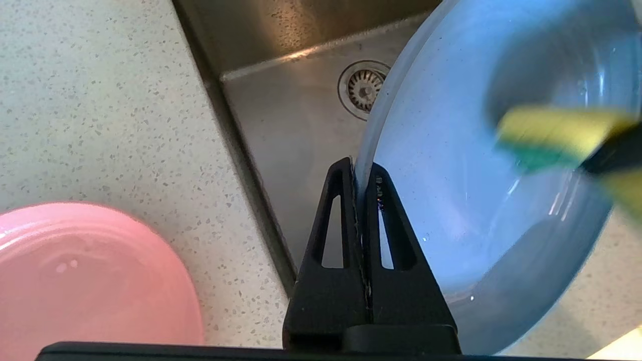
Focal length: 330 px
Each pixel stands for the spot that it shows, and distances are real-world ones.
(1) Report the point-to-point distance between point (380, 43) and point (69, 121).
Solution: About 51.2 centimetres
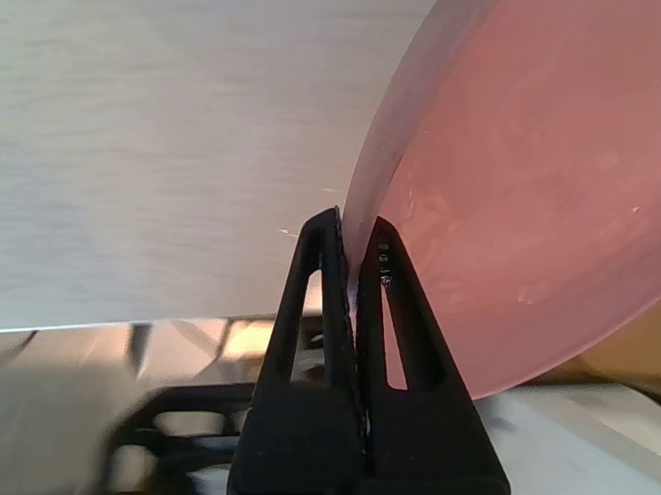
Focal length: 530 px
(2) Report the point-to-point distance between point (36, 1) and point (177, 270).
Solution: About 13.1 centimetres
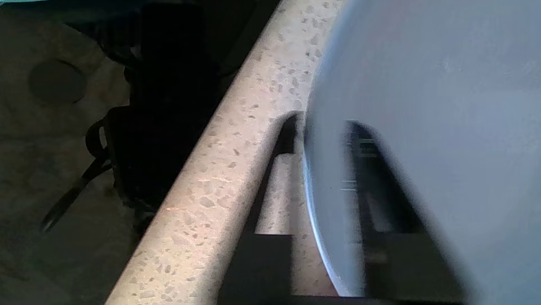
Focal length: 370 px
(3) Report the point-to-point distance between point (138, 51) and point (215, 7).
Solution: About 3.1 centimetres
